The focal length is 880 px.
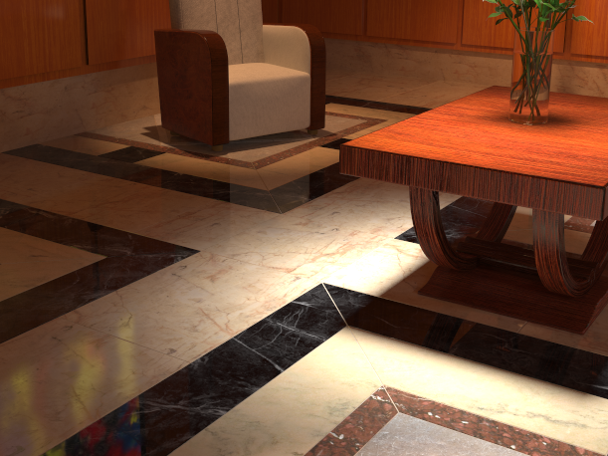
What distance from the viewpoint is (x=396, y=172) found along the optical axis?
2.35m

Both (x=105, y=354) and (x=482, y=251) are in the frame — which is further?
(x=482, y=251)

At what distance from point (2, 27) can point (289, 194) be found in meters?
1.67

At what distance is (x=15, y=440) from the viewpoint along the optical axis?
2.02 meters

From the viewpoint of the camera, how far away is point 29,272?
9.63 ft

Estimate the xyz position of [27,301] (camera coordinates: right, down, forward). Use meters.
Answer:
(-0.84, 0.22, 2.72)

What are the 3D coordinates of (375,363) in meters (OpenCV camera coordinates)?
(0.19, 0.36, 2.36)

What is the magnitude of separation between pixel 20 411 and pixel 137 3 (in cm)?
329

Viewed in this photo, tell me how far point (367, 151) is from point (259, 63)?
2542 mm

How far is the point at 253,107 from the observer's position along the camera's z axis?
14.7 ft

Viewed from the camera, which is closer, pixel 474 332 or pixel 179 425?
pixel 179 425

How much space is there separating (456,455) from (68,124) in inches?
132

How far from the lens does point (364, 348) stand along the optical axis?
2.45 meters

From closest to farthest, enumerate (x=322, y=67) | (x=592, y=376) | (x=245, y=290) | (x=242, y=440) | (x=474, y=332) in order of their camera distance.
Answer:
(x=242, y=440), (x=592, y=376), (x=474, y=332), (x=245, y=290), (x=322, y=67)

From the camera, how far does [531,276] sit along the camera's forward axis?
9.27 feet

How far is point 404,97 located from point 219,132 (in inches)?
76.2

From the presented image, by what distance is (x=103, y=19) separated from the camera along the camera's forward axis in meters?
4.74

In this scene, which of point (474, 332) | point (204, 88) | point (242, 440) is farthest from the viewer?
point (204, 88)

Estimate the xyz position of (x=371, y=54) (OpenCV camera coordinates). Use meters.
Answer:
(0.53, -1.37, 6.86)

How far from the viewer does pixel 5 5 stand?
4.19 meters

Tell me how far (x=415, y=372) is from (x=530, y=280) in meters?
0.67

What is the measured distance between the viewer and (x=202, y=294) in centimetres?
278

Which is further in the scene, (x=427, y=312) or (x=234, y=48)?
(x=234, y=48)
